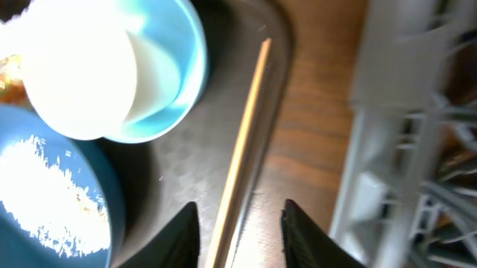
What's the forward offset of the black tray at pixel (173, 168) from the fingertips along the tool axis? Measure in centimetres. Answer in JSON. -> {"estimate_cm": 12.4}
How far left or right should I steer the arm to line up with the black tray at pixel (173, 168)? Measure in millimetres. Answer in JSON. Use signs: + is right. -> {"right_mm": -61}
